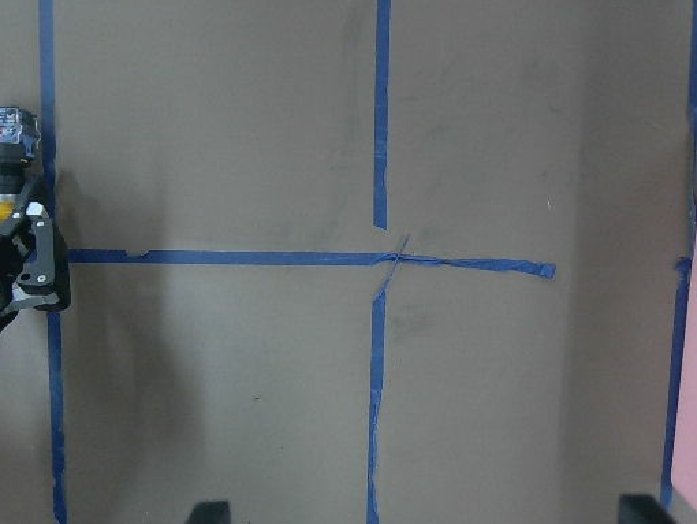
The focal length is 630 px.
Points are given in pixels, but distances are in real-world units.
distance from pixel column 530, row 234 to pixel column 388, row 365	0.148 meters
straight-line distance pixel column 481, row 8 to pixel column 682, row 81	0.161 meters
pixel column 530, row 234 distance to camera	0.479 meters
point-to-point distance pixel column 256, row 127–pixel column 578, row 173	0.243 meters
